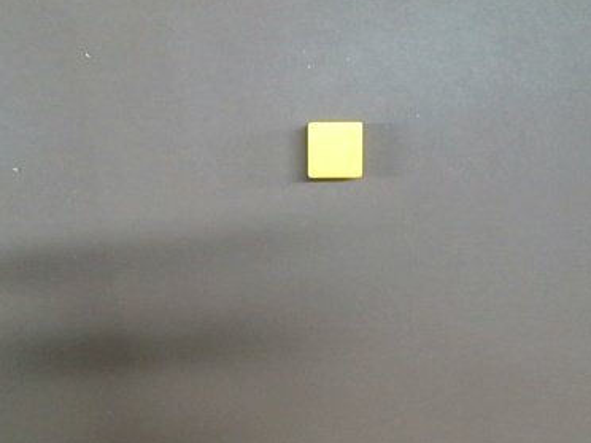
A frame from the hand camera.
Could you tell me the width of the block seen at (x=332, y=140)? Just about 0.05 m.
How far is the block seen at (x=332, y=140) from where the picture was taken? Around 0.56 m.
